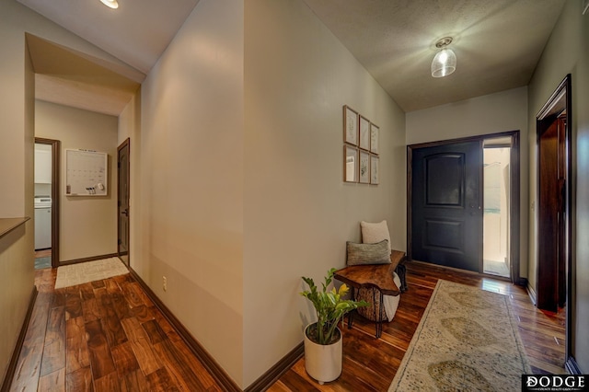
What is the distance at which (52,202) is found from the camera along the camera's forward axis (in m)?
3.51

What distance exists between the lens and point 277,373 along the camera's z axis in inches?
57.8

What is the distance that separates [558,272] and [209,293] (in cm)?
332

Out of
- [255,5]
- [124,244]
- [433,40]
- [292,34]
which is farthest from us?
[124,244]

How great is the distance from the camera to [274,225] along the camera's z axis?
4.79 ft

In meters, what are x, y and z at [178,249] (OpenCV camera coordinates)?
(-1.05, 0.49, 2.00)

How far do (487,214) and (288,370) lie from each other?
448 centimetres

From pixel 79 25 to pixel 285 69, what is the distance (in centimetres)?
218

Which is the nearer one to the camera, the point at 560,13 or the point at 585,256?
the point at 585,256

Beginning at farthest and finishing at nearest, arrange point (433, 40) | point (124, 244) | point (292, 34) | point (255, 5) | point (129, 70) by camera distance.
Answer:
point (124, 244)
point (129, 70)
point (433, 40)
point (292, 34)
point (255, 5)

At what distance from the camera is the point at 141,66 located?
8.48ft

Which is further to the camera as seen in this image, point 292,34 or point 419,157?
point 419,157

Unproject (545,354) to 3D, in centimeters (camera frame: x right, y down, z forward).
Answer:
(188, 119, 166)

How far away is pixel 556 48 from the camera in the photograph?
1874 mm

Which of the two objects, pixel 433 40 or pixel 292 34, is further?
pixel 433 40

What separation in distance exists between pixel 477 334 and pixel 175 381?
2.38m

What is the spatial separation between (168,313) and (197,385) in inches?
36.0

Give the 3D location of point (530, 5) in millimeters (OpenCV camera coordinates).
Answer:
(1796, -1446, 1688)

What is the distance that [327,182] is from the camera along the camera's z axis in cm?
194

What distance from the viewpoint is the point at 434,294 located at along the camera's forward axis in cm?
267

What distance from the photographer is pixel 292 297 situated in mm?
1586

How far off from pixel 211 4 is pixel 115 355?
266 cm

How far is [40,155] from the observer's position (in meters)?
4.60
